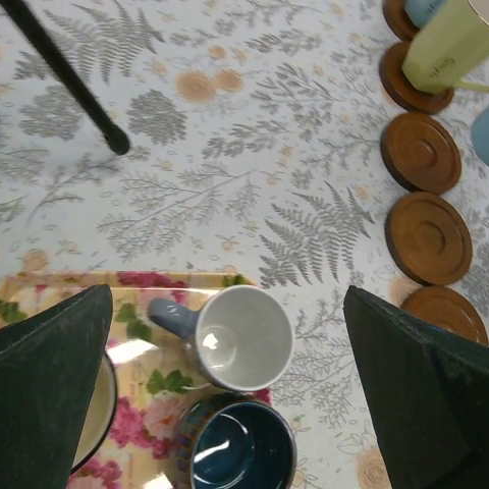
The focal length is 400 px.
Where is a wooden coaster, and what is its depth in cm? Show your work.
Position in the image: (420, 153)
Opposite edges: (391, 121), (449, 188)
Size in pixels = √((449 − 391)² + (188 − 121)²) = 89 px
Actual size ≈ 10.5 cm
Distance = focal length × actual size / size in pixels = 400 × 10.5 / 89 = 47.2 cm
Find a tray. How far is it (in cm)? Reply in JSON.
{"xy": [153, 371], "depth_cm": 31.9}
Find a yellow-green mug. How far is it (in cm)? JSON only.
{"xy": [470, 31], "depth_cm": 41.2}
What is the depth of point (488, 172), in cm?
51.4
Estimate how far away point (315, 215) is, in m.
0.416
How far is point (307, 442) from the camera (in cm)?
34.2
